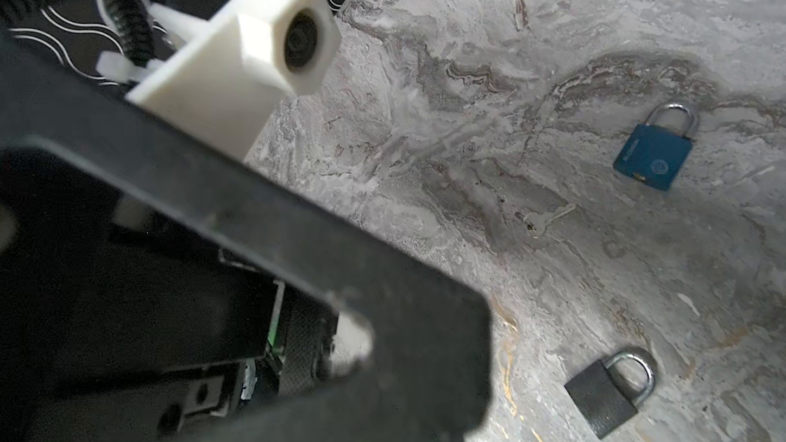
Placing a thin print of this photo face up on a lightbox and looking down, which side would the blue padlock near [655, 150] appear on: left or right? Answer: right
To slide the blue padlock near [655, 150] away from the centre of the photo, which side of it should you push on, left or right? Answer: left
